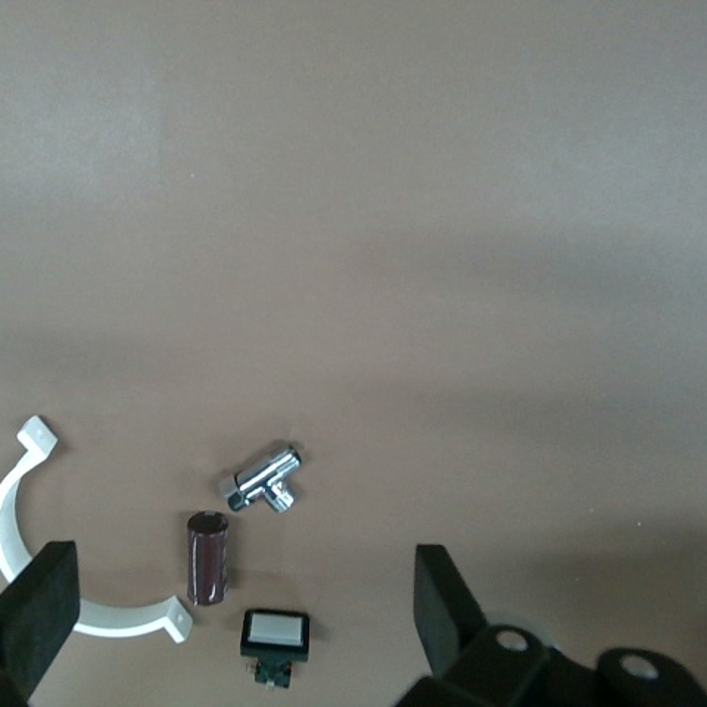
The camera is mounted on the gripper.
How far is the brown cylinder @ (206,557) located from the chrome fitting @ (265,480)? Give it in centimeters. Around 7.2 cm.
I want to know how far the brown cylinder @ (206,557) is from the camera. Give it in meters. Around 0.402 m.
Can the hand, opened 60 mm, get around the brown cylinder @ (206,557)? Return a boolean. True
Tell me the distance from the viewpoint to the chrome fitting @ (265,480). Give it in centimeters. Around 38.9 cm.
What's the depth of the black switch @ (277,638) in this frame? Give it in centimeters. Around 41.5 cm.
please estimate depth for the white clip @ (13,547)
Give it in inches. Around 16.7 in.
